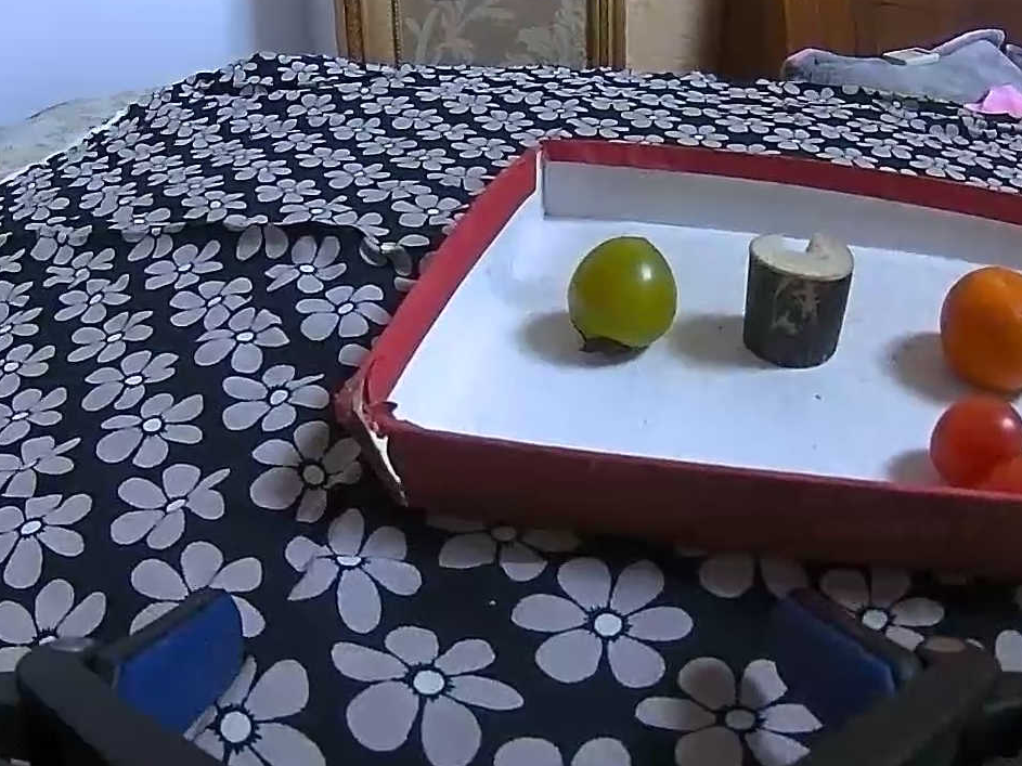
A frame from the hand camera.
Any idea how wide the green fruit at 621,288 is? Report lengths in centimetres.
3 centimetres
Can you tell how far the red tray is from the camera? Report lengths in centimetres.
24 centimetres
